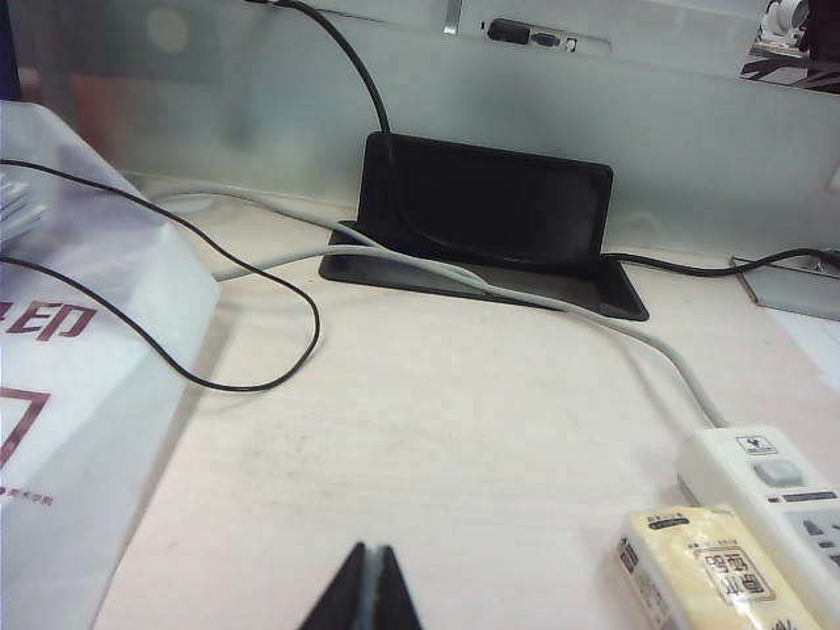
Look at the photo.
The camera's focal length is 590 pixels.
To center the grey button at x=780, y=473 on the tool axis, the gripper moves 17.5cm right and 12.6cm down.
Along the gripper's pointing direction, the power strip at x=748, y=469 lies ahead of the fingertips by 15.3cm.
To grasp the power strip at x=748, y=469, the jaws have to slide right.
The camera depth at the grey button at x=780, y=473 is 28.7cm.
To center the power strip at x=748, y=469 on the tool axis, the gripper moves 16.0cm right and 12.4cm down.
